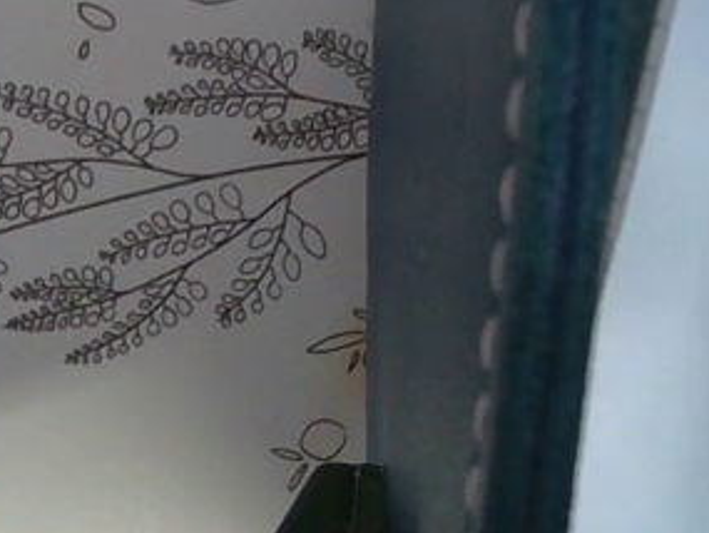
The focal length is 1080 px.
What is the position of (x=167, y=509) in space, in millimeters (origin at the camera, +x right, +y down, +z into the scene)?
(-23, 29, 138)

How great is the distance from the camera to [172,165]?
128mm

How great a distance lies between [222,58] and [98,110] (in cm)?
1.6

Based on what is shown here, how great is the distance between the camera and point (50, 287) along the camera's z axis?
12.8 cm

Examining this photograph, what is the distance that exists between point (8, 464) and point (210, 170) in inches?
1.64

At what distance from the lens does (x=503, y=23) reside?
0.179ft

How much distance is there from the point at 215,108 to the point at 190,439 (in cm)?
4.1

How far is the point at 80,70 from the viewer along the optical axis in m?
0.123

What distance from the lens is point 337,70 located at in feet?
0.428

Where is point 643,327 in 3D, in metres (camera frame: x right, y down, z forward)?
(0.034, 0.007, 0.129)

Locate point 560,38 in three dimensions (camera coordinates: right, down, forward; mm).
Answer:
(10, -11, 50)

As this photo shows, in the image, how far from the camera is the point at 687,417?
13.8 cm

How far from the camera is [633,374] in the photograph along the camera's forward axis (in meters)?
0.131

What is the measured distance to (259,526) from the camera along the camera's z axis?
5.57 inches

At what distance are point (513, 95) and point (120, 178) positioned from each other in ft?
0.269

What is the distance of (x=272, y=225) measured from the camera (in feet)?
0.435
